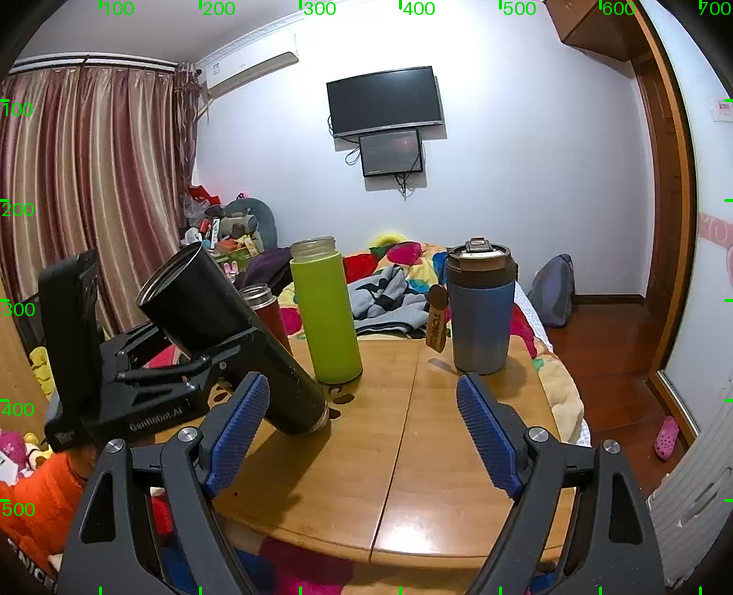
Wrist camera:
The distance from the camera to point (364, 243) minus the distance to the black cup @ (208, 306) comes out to 1.8 meters.
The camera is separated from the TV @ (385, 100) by 1.5 meters.
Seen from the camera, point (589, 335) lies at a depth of 1.3 meters.
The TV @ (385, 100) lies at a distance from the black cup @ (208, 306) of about 1.9 meters.
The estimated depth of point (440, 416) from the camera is 0.3 meters.
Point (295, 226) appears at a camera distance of 2.1 meters.
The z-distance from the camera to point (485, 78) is 1.3 meters.
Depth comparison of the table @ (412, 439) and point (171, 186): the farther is point (171, 186).
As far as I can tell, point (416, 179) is 1.7 meters from the camera.
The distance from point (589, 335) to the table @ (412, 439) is 1.8 meters.
